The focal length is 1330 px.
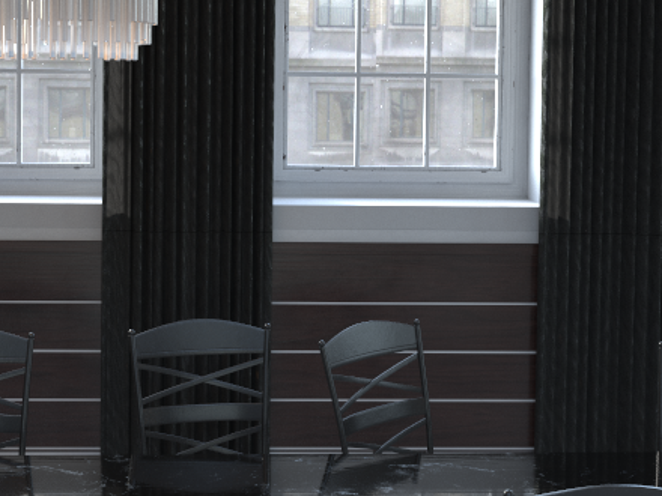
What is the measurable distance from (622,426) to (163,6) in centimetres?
220

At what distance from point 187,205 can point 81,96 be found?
2.28ft

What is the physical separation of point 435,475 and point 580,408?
5.54 feet

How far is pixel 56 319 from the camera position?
4.67m

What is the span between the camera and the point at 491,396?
4861 millimetres

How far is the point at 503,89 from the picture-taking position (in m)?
5.06

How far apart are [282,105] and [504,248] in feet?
3.21

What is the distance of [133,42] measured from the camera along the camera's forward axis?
2.80m

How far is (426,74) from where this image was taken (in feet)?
16.5

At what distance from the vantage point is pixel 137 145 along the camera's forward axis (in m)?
4.54

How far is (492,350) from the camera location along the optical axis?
4.84 meters

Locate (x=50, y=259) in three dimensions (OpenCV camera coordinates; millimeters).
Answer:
(-985, 40, 4647)

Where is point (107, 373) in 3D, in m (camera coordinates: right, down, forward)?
(-0.78, 0.44, 4.65)

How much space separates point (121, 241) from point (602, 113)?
5.70 feet

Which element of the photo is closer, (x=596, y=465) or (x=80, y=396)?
(x=596, y=465)

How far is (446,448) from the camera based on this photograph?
4869 millimetres

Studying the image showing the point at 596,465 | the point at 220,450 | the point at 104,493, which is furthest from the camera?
the point at 220,450

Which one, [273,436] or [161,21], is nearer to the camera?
[161,21]

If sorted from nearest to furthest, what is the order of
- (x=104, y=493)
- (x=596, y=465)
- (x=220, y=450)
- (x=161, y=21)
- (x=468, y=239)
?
(x=104, y=493) < (x=596, y=465) < (x=220, y=450) < (x=161, y=21) < (x=468, y=239)

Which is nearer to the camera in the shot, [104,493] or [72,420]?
[104,493]

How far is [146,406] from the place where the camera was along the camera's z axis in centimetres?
468

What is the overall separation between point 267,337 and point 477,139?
1.59 metres

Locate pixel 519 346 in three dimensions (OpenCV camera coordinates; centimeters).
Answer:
(67, 35, 485)
